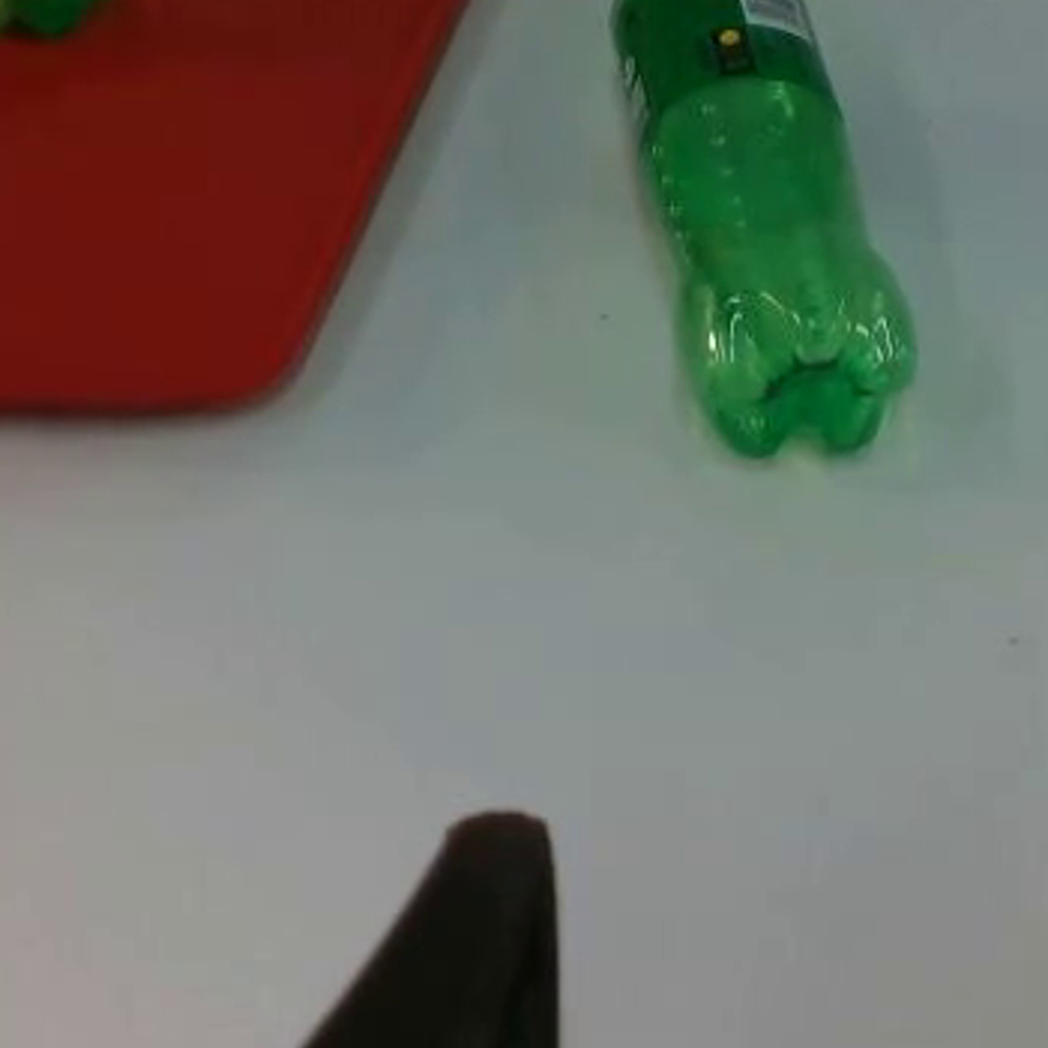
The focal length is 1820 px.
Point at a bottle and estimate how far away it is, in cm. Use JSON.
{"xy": [794, 318], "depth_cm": 46.6}
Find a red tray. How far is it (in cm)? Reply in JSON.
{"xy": [109, 220], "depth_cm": 55.8}
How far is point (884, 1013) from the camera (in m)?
0.396
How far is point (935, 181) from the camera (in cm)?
56.4
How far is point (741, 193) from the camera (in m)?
0.492
